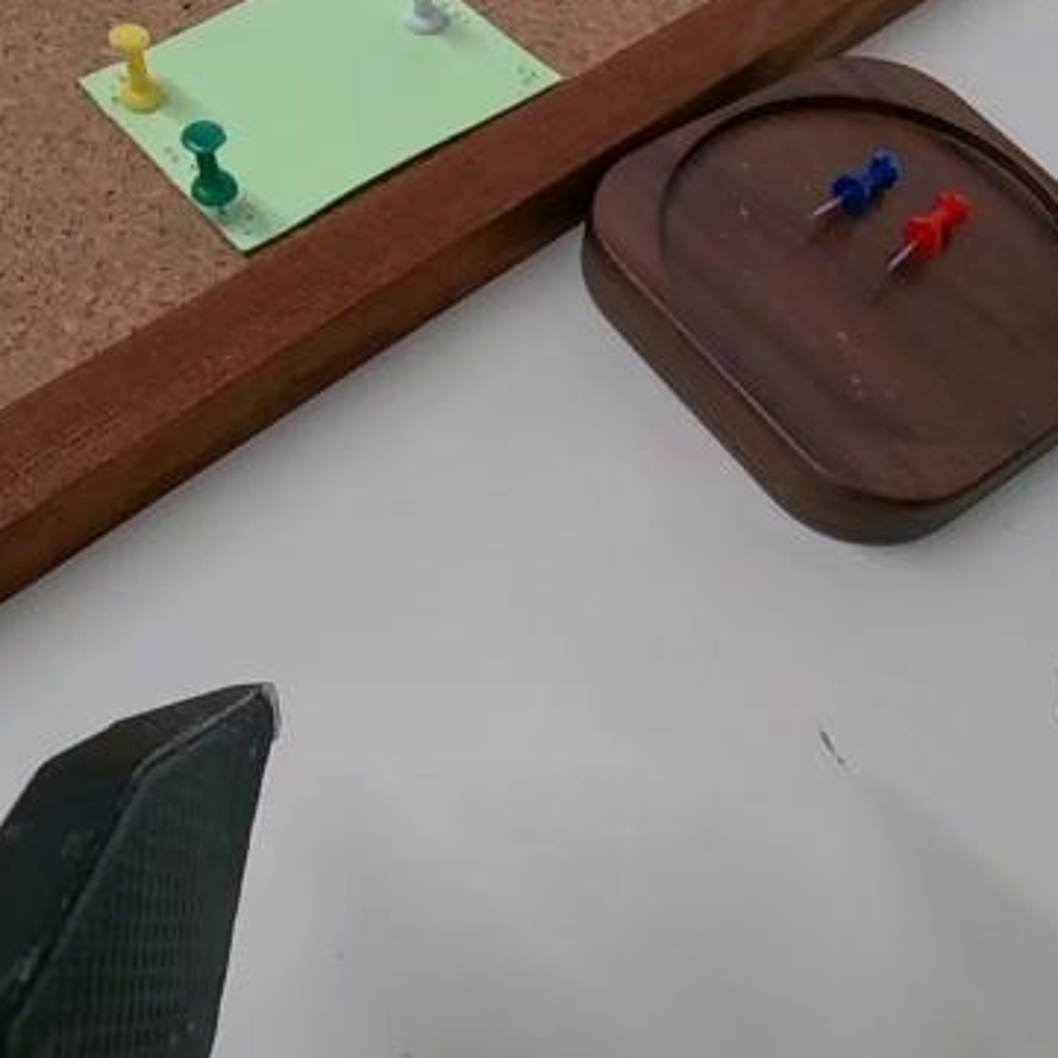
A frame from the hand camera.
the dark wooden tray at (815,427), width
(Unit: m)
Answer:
0.088 m
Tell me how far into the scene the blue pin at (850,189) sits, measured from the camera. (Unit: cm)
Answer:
21.2 cm
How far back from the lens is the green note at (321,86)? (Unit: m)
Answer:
0.211 m
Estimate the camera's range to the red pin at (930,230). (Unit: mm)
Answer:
211 mm
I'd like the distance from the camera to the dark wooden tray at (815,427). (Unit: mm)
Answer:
191 mm
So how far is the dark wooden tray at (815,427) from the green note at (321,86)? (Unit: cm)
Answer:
11.0 cm
